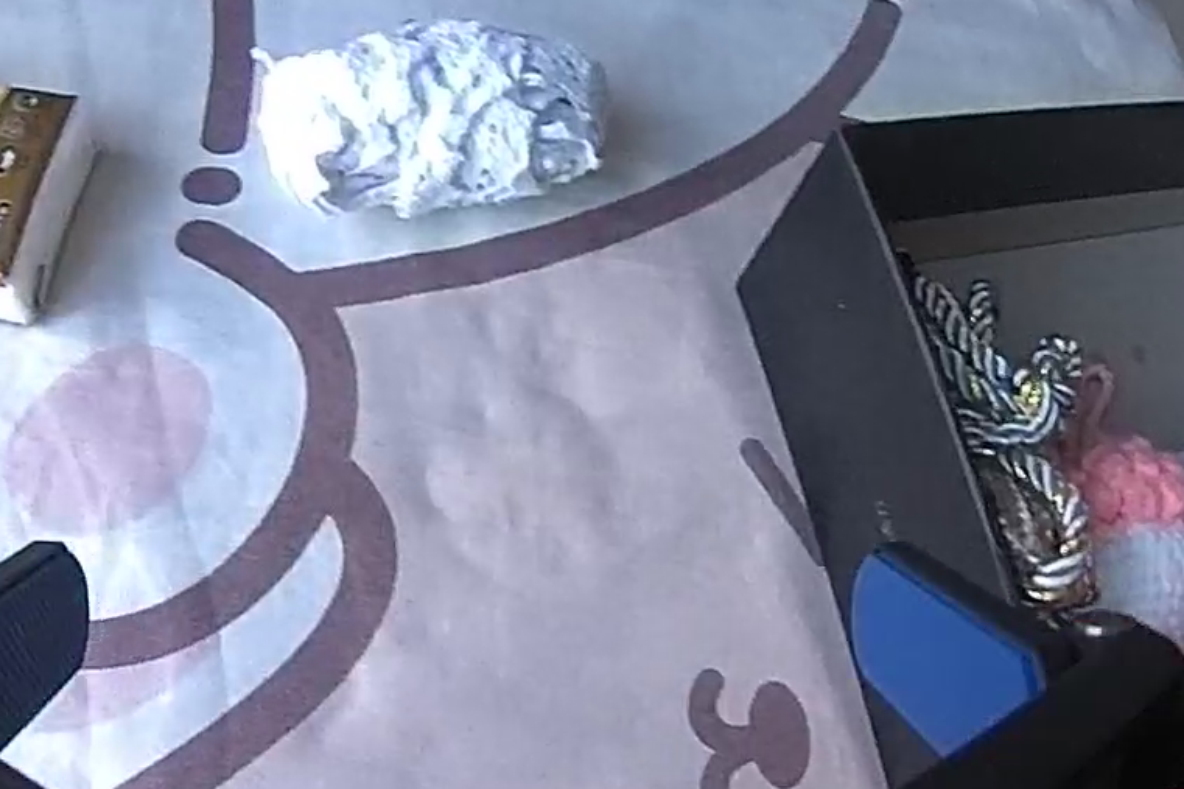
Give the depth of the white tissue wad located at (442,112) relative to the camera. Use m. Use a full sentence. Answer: Measured from the camera, the white tissue wad located at (442,112) is 0.259 metres away.
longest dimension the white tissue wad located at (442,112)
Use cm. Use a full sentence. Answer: From one end to the other, the white tissue wad located at (442,112) is roughly 8.2 centimetres.
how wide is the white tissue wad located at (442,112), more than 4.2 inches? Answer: no
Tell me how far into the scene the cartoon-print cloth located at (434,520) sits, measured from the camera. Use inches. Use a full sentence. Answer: The distance from the camera to the cartoon-print cloth located at (434,520) is 10.0 inches.
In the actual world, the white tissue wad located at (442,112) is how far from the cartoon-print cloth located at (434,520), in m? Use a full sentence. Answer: The distance of the white tissue wad located at (442,112) from the cartoon-print cloth located at (434,520) is about 0.091 metres.
